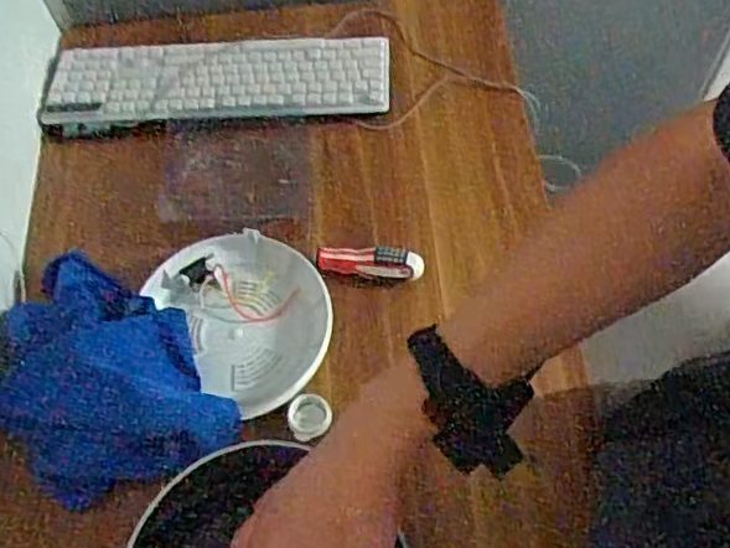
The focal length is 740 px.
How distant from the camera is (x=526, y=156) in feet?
2.975

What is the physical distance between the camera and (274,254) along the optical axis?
2.650 ft

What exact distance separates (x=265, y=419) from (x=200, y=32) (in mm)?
644

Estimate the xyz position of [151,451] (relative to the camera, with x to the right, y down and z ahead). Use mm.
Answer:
(-206, 172, 712)

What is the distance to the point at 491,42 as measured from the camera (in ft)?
3.620

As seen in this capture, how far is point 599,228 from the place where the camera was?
0.901 metres

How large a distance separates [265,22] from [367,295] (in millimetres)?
501

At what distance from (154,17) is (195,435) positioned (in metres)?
0.664

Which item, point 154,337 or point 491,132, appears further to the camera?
point 491,132

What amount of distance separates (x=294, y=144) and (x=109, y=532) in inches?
19.68

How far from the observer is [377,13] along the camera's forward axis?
1.030 metres

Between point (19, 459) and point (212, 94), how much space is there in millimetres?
505

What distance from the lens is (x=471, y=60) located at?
1129mm

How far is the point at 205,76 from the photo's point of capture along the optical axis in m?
0.987

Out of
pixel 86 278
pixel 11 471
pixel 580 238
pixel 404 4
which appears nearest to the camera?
pixel 11 471

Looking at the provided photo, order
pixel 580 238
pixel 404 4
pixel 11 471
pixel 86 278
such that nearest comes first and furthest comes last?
pixel 11 471 → pixel 86 278 → pixel 580 238 → pixel 404 4

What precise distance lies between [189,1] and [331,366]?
0.591 metres

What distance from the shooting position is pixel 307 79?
960 mm

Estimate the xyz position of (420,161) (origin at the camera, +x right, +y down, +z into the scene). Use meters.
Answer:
(0.070, -0.140, 0.917)

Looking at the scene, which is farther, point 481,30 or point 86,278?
point 481,30

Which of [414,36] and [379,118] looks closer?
[379,118]

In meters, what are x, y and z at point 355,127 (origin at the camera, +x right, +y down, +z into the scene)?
(-0.012, -0.185, 0.926)

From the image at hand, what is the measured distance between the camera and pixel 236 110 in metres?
0.950
